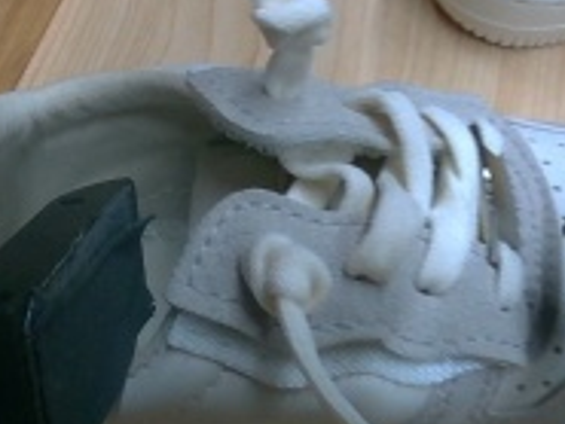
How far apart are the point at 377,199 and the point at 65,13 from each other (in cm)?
15.1

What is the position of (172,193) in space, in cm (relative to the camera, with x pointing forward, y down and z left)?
(13.5, -0.4, 2.2)

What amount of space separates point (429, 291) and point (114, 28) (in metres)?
0.148

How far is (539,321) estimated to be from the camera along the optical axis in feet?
0.362

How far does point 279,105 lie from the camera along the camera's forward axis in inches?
4.31

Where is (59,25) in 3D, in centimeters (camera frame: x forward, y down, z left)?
(21.4, -5.8, 6.9)

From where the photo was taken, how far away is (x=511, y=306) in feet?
0.355

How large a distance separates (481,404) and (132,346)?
0.060 metres

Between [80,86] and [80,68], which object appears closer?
[80,86]

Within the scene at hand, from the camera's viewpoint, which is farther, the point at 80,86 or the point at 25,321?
the point at 80,86

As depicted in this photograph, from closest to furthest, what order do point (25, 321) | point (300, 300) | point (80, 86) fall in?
point (25, 321)
point (300, 300)
point (80, 86)

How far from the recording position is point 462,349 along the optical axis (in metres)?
0.107

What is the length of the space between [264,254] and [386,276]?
0.019 meters

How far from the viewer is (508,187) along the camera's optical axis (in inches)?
4.37

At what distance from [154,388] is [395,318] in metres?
0.040

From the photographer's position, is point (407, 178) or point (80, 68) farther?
point (80, 68)

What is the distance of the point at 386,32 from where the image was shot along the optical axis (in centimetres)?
19.9

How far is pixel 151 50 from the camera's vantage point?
0.672 feet

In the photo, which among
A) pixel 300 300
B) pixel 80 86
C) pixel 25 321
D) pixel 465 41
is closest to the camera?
pixel 25 321

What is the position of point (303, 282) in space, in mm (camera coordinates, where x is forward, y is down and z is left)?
(99, 11, -3)

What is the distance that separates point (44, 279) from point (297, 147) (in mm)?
45

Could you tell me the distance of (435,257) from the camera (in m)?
0.102

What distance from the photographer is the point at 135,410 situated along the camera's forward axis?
10.7cm
